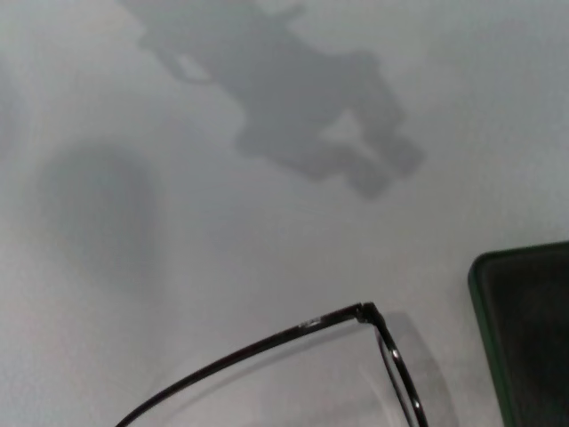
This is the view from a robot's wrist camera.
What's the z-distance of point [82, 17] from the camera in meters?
0.312 m.
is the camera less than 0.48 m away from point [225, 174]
Yep.
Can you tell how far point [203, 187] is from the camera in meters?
0.263 m.
